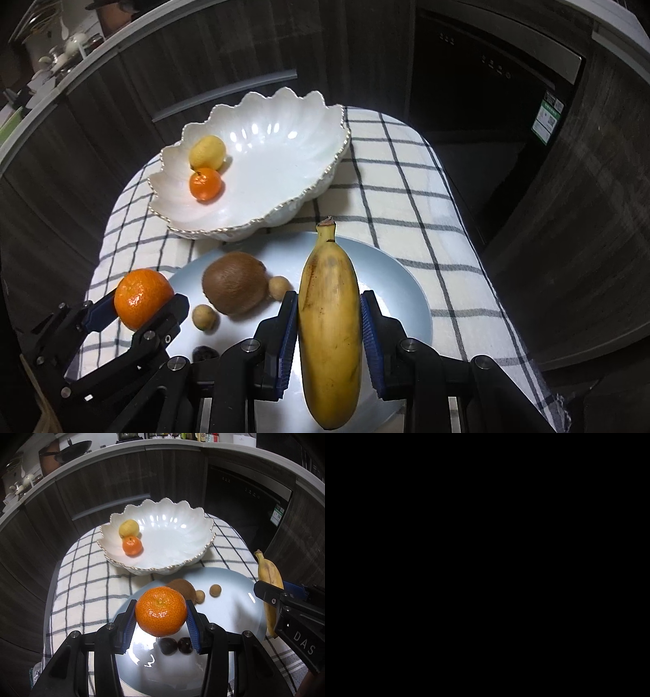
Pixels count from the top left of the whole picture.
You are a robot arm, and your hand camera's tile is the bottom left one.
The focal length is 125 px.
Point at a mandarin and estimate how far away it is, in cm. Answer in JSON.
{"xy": [161, 614], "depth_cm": 8.9}
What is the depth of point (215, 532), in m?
0.354
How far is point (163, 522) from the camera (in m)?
0.375
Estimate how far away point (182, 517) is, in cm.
35.4
